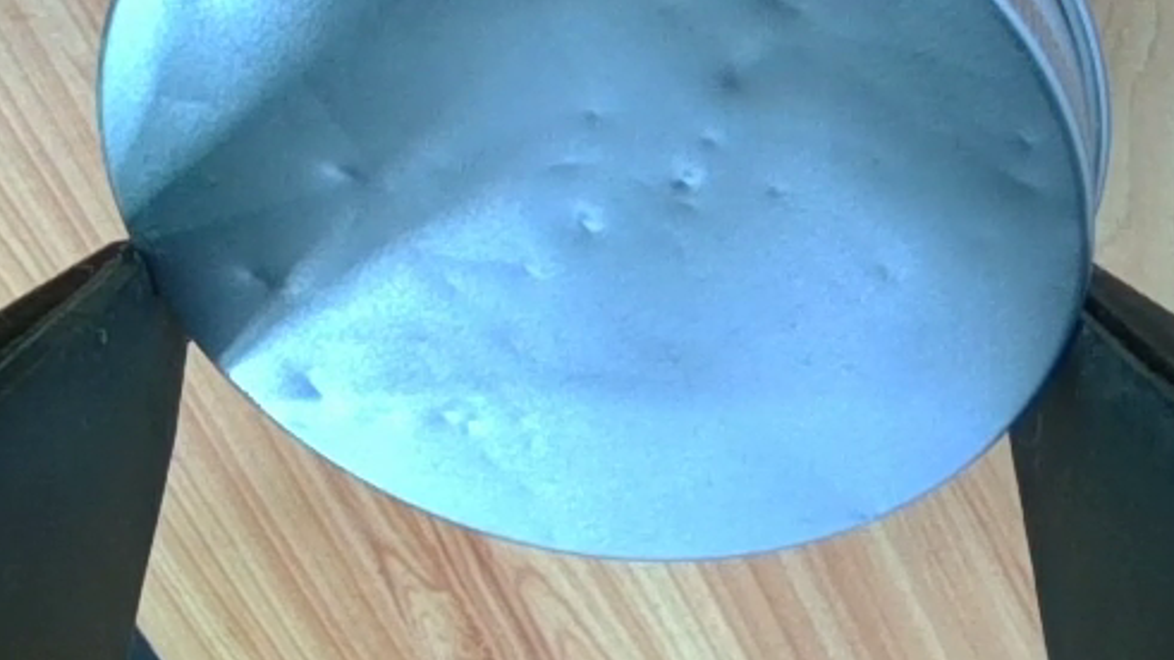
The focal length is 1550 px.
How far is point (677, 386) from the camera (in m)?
0.132
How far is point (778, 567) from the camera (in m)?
0.254
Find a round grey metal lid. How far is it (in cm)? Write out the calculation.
Pixel: (608, 190)
Edges: (113, 9), (1068, 328)
Span in the image = sqrt((1068 - 113)^2 + (328 - 9)^2) = 1007 px
True span: about 7.9 cm
Distance = focal length * true span / span in the image = 1550 * 7.9 / 1007 = 12.2 cm
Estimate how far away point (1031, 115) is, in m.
0.109
